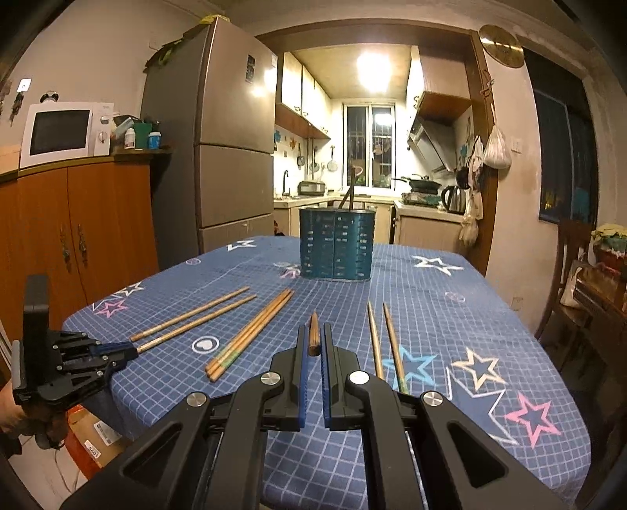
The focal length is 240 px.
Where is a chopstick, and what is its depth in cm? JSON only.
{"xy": [225, 298], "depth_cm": 38.9}
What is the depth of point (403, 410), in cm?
6.8
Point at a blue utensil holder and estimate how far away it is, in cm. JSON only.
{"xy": [336, 238], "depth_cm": 45.5}
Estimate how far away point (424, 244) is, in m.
1.528
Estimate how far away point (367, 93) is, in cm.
268.5
